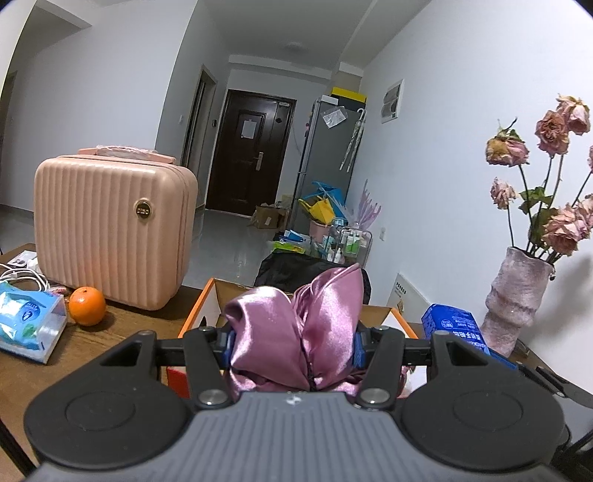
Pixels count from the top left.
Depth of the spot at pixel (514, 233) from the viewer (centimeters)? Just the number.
69
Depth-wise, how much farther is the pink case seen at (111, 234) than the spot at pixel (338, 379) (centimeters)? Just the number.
24
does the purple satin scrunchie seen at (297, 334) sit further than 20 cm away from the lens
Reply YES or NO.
NO
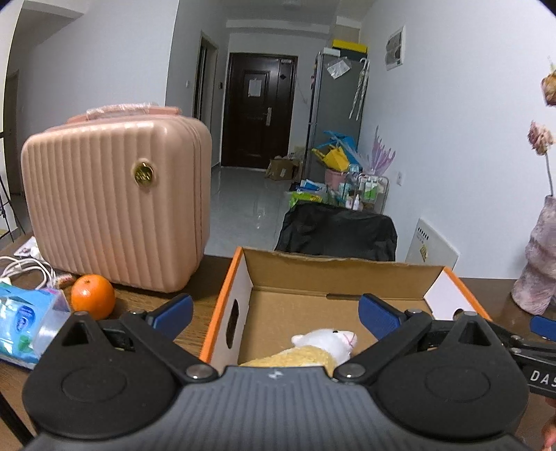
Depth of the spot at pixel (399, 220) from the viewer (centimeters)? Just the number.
155
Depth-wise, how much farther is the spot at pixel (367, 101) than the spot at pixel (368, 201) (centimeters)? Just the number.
62
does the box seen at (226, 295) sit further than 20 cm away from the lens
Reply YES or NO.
YES
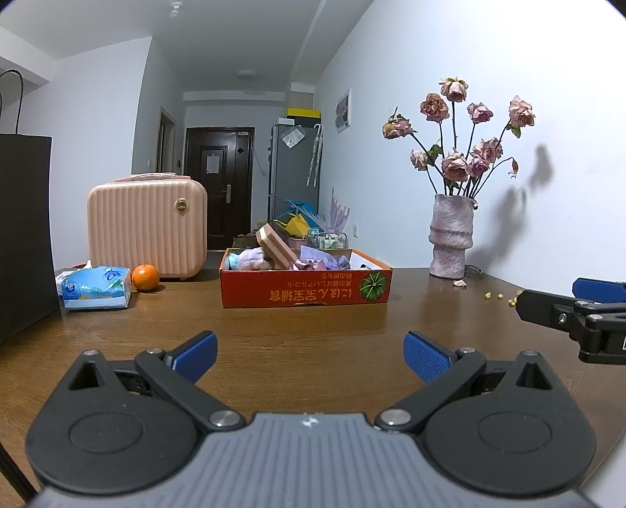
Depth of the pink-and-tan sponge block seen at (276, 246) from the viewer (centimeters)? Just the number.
54
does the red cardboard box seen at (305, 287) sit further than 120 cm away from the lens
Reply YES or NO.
NO
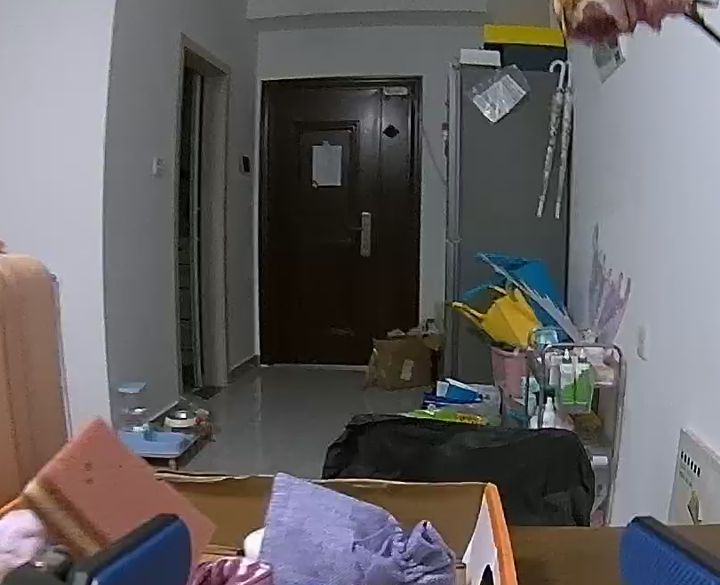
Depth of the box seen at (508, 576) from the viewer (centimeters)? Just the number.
31
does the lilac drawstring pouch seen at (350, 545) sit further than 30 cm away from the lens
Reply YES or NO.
YES
